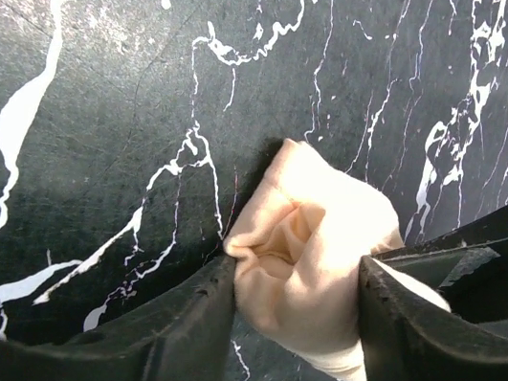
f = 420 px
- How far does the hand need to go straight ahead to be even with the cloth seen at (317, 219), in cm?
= 0.8
